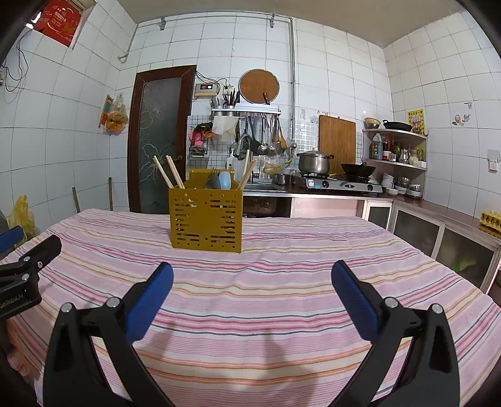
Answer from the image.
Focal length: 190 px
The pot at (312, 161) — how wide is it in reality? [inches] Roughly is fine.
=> 6 inches.
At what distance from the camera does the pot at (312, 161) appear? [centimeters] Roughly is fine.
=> 133 centimeters.
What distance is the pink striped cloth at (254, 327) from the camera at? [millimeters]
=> 193 millimeters.
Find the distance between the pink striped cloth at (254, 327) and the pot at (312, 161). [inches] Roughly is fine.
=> 51 inches.
